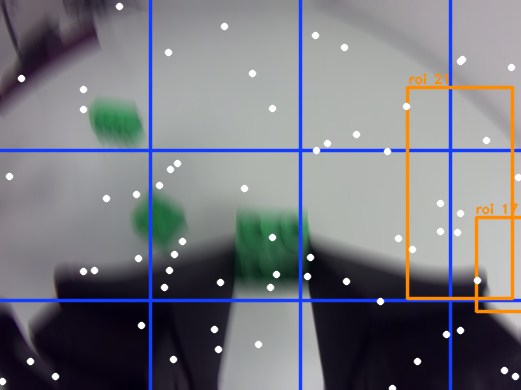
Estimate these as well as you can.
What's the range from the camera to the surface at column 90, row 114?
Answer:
8.5 in
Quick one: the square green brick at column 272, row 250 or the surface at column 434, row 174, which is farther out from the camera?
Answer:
The surface at column 434, row 174
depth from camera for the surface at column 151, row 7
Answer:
19.7 in
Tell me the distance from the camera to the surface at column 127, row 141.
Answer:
9.1 in
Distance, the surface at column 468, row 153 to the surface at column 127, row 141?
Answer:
16.3 in
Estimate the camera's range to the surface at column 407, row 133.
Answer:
9.9 in
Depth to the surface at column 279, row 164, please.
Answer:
8.8 in
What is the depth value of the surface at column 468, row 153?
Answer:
9.4 in
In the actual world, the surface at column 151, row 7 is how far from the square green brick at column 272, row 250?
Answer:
29.2 in
